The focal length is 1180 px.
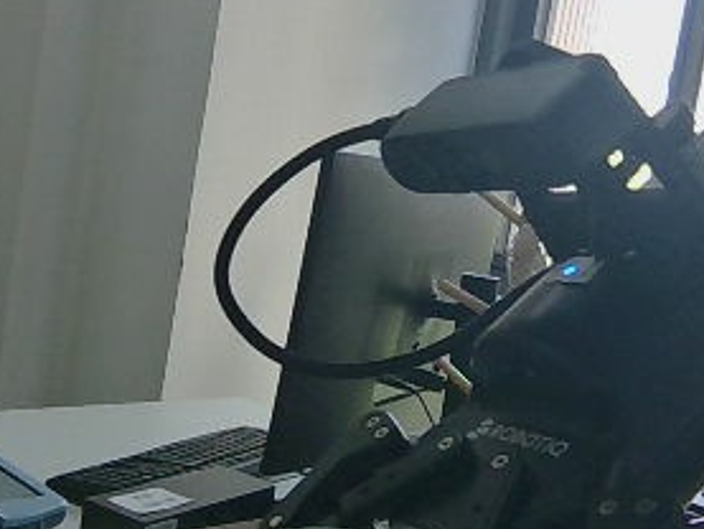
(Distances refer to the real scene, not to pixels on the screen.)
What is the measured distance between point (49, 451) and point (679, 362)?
128.2 cm

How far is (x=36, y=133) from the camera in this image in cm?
271.7

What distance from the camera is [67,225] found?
2.801 m

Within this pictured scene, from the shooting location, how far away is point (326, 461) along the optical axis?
37.2 cm

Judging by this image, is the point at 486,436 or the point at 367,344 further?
the point at 367,344

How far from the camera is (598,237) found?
1.113ft

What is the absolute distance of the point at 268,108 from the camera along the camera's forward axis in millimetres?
2714

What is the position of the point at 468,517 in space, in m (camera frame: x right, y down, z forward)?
(0.031, 0.067, 0.313)

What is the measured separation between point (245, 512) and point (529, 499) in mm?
986

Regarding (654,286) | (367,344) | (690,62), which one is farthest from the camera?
(690,62)

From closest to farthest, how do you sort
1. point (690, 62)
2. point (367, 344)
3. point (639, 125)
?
point (639, 125) → point (367, 344) → point (690, 62)

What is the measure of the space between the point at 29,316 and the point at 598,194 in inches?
102.98

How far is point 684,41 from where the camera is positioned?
1459 millimetres

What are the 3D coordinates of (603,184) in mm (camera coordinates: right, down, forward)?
(67, -21, 322)

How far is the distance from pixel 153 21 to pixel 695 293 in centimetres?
243.0

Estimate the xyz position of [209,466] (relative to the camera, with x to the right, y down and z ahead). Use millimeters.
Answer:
(-177, 252, 1461)

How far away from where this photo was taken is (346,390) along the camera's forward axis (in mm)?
1215

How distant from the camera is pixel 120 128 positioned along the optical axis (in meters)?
2.696

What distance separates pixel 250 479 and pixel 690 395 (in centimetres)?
104.3

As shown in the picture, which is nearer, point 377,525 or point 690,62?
point 377,525

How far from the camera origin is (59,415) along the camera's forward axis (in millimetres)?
1694

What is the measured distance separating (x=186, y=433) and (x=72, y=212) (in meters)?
1.237

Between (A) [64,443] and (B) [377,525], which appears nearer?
(B) [377,525]
